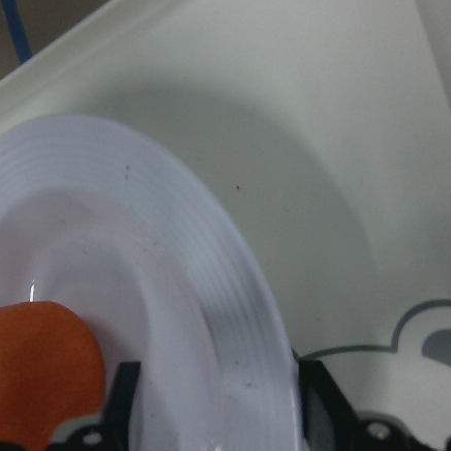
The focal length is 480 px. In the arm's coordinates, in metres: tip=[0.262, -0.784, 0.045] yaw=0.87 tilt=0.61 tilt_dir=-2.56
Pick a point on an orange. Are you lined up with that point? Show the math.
Orange: at (11, 371)
Going straight down, the gripper lands at: (231, 380)
Offset right in the picture ≈ -0.075 m
Offset up in the picture ≈ 0.001 m
Picture right, in the arm's axes = (cos(yaw), sin(yaw)) = (cos(0.87), sin(0.87)) = (0.645, 0.764)
Picture up, in the arm's axes = (-sin(yaw), cos(yaw)) = (-0.764, 0.645)
Move = offset right × picture right + offset up × picture up = -0.075 × (0.645, 0.764) + 0.001 × (-0.764, 0.645) = (-0.049, -0.057) m
Goal = tip + move = (0.262, -0.784) + (-0.049, -0.057) = (0.213, -0.841) m
Distance to move = √((-0.049)² + (-0.057)²) = 0.075 m
Lined up (within 0.02 m)? 0.075 ≥ 0.02, so no
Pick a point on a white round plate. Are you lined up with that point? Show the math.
White round plate: at (76, 213)
Going straight down, the gripper lands at: (231, 380)
Offset right in the picture ≈ -0.081 m
Offset up in the picture ≈ 0.062 m
Picture right, in the arm's axes = (cos(yaw), sin(yaw)) = (cos(0.87), sin(0.87)) = (0.645, 0.764)
Picture up, in the arm's axes = (-sin(yaw), cos(yaw)) = (-0.764, 0.645)
Move = offset right × picture right + offset up × picture up = -0.081 × (0.645, 0.764) + 0.062 × (-0.764, 0.645) = (-0.100, -0.022) m
Goal = tip + move = (0.262, -0.784) + (-0.100, -0.022) = (0.162, -0.806) m
Distance to move = √((-0.100)² + (-0.022)²) = 0.102 m
Lined up (within 0.02 m)? 0.102 ≥ 0.02, so no
